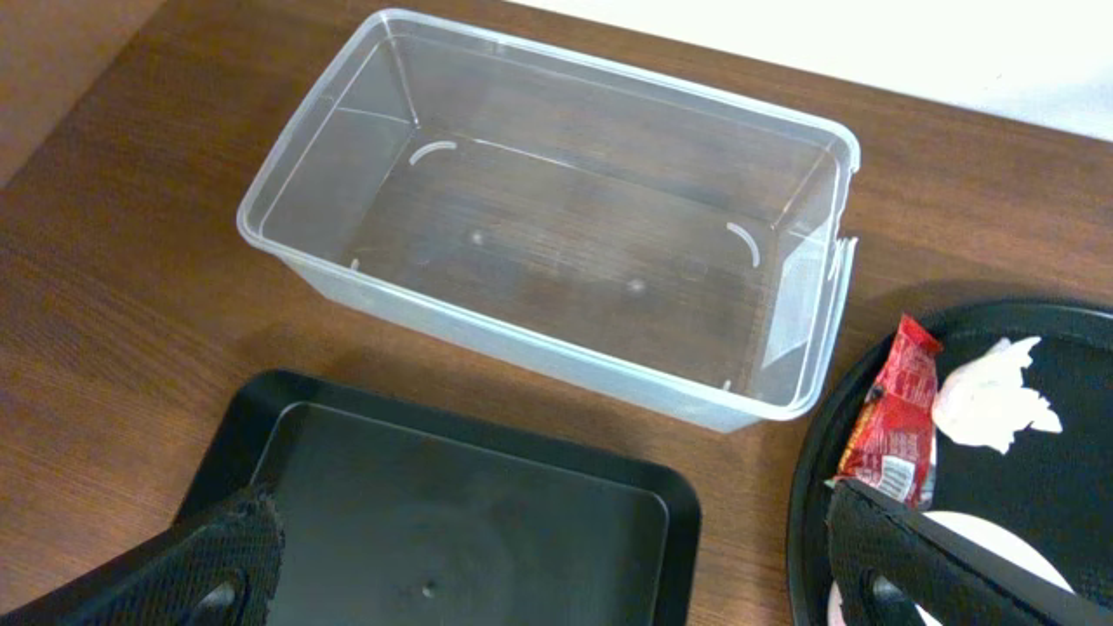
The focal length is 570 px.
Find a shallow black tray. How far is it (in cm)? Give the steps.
Location: (465, 520)
Endpoints: (195, 477), (688, 601)
Apparent span = √((688 - 195)² + (601 - 477)²) = 508 px
Real span ≈ 27.5 cm
Distance = focal length × real span / apparent span = 570 × 27.5 / 508 = 30.9 cm
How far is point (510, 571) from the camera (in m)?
0.319
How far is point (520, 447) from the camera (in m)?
0.341
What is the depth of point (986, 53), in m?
0.423
